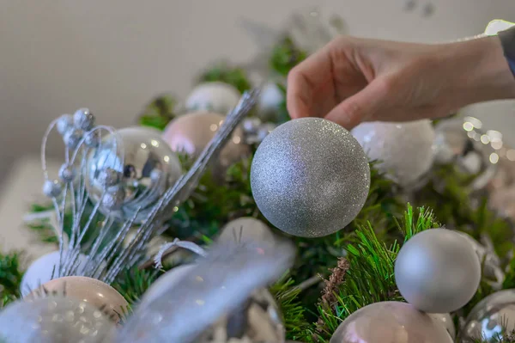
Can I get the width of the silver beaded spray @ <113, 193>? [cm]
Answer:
The true width of the silver beaded spray @ <113, 193> is 14 centimeters.
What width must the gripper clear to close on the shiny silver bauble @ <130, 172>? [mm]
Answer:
The shiny silver bauble @ <130, 172> is approximately 85 millimeters in width.
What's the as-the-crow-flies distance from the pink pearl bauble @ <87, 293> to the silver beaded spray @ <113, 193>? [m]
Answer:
The pink pearl bauble @ <87, 293> and the silver beaded spray @ <113, 193> are 0.15 meters apart.
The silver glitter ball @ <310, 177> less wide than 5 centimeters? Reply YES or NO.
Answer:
NO.
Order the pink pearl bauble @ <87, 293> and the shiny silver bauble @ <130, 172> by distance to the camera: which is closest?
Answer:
Between the pink pearl bauble @ <87, 293> and the shiny silver bauble @ <130, 172>, the one closer to the camera is the pink pearl bauble.
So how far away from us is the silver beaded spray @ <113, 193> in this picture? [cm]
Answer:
The distance between the lens and the silver beaded spray @ <113, 193> is 66 centimeters.
